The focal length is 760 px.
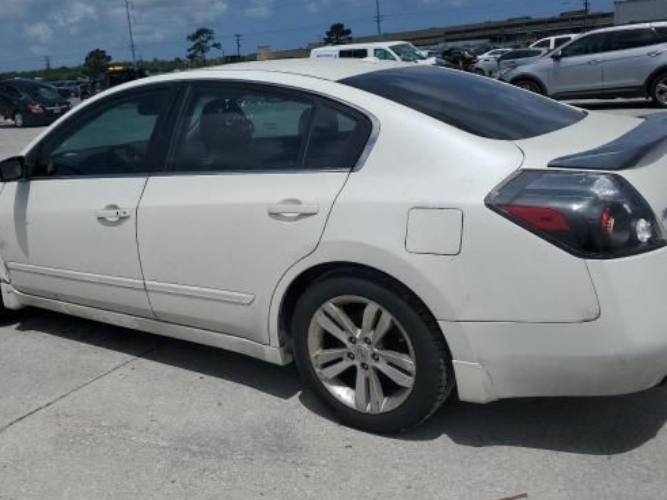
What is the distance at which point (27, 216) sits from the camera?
14.1 ft

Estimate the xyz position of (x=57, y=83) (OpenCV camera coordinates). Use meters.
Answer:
(-18.56, -11.20, 50.13)

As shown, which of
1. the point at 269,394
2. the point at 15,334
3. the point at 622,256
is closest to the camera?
the point at 622,256

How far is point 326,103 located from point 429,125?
498 mm

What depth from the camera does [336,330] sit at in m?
3.26

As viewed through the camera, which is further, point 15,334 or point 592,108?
point 592,108

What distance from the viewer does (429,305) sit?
2938 millimetres

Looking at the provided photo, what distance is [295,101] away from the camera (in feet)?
11.2

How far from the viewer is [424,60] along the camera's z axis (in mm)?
26287

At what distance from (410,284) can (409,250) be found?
133 mm

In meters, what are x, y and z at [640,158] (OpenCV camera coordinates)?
(1.18, -0.35, 2.96)

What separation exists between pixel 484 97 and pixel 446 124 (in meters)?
0.70

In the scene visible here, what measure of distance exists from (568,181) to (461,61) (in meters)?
32.1

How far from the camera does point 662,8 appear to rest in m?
42.7

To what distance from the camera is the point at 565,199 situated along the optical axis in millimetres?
2749

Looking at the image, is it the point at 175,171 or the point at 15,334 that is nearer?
the point at 175,171

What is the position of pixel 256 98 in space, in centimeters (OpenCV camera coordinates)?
(-37, -71, 355)

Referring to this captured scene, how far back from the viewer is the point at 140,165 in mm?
3860

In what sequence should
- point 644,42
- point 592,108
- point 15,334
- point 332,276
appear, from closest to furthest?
1. point 332,276
2. point 15,334
3. point 644,42
4. point 592,108

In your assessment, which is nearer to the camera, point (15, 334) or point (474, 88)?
point (474, 88)

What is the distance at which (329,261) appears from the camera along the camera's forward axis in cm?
315

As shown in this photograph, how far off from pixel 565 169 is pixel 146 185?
2.02m

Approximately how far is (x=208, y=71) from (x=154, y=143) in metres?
0.47
